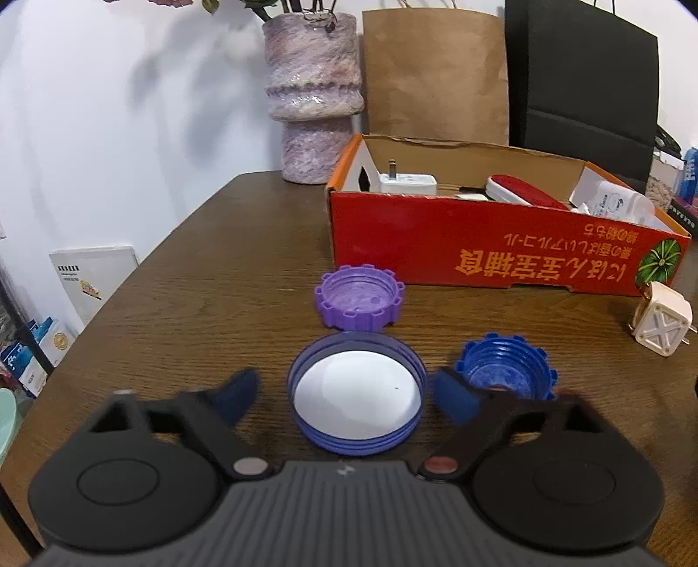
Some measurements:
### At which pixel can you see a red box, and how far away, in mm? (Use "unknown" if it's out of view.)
(x=488, y=248), 205 millimetres

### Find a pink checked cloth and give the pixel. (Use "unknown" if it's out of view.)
unknown

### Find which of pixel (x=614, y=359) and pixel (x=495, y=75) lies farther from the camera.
pixel (x=495, y=75)

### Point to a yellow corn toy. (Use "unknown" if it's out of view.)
unknown

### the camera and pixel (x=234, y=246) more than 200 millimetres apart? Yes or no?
yes

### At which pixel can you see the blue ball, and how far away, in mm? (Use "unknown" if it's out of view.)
unknown

